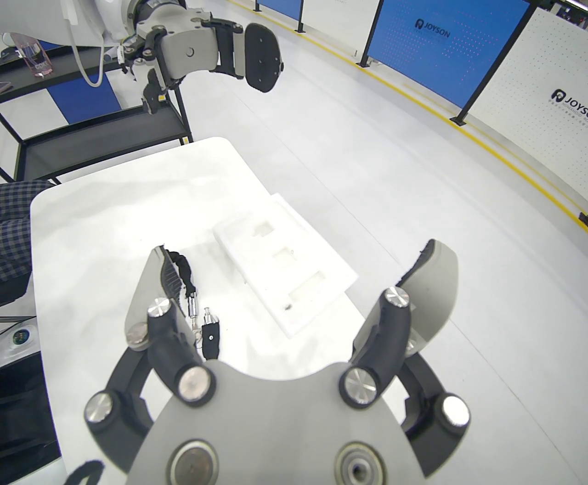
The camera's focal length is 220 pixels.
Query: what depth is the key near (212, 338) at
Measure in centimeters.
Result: 42.2 centimeters
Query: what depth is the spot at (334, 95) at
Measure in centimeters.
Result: 234.6 centimeters
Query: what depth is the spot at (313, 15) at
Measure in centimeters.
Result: 311.3 centimeters
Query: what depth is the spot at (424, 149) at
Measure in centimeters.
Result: 192.8 centimeters
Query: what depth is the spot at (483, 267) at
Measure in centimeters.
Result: 127.9 centimeters
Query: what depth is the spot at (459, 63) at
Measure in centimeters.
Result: 200.2 centimeters
